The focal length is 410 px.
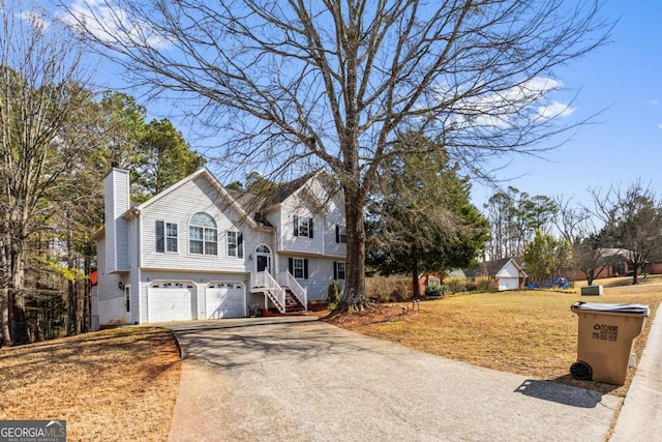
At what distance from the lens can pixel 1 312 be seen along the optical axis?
49.0ft

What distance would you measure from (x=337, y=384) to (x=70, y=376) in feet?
16.1

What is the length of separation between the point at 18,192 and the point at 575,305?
1748 cm

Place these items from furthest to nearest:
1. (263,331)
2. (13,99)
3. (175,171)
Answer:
(175,171)
(13,99)
(263,331)

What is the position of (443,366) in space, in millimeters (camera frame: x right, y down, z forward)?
(2042, 2654, 7410)

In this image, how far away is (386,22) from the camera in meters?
12.2

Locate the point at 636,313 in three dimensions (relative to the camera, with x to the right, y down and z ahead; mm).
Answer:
(4360, 1313, 5809)

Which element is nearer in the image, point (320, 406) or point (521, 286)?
point (320, 406)

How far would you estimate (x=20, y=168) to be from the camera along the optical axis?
14688mm

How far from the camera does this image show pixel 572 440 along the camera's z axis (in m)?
4.36

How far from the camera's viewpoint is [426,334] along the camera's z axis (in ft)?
34.3

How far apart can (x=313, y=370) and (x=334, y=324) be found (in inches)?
220

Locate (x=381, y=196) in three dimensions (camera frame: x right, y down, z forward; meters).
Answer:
(1.71, -0.85, 13.90)

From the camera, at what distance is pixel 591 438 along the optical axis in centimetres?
441

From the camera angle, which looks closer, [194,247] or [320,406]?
[320,406]

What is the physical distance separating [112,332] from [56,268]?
733cm

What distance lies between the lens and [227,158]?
11.2 meters

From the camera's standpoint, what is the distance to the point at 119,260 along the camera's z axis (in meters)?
17.9

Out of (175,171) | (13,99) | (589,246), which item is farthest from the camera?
(589,246)

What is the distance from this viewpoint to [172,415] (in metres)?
5.30

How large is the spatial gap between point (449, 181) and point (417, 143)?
3619 millimetres

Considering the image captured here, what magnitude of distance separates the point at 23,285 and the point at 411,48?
1722 centimetres

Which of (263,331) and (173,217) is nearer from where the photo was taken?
(263,331)
